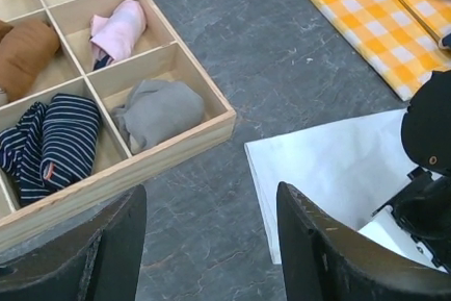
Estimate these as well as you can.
Input: Is the dark navy cloth at (47, 152) wider than 70 mm in width? Answer yes or no.
Output: Yes.
Input: Camera stays still; the dark navy cloth at (47, 152) moves. Right or left to be horizontally centred?
Output: right
